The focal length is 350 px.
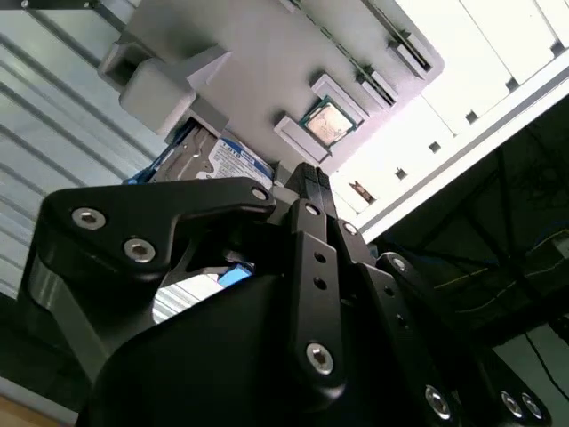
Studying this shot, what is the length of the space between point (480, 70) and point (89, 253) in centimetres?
33.6

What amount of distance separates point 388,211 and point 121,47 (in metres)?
0.286

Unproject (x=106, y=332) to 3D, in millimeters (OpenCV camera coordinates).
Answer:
(-34, 23, 66)

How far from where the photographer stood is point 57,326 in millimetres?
78

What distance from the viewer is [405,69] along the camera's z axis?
11.52 inches

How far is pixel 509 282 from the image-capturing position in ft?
4.760

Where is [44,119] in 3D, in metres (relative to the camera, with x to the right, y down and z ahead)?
(-0.229, -0.088, 0.332)

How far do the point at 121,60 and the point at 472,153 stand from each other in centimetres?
32.3

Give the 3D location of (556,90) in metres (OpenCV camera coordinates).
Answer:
(0.237, -0.105, 0.302)

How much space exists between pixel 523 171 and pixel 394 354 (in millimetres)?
1370

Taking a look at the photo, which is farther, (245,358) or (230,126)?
(230,126)

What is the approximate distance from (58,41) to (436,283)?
150.1 centimetres

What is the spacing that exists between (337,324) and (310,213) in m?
0.051

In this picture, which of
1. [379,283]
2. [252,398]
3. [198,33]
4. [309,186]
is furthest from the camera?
[198,33]

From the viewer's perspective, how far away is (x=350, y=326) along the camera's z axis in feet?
0.289

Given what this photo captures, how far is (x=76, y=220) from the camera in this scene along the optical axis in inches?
2.80

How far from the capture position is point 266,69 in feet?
0.974

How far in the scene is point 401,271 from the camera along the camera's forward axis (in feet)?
0.385

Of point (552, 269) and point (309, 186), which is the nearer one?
point (309, 186)

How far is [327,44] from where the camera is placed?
0.286 meters

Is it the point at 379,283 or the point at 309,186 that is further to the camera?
the point at 309,186

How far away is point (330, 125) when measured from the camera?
1.018 ft

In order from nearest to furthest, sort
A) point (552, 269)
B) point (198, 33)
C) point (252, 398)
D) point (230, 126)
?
point (252, 398)
point (198, 33)
point (230, 126)
point (552, 269)
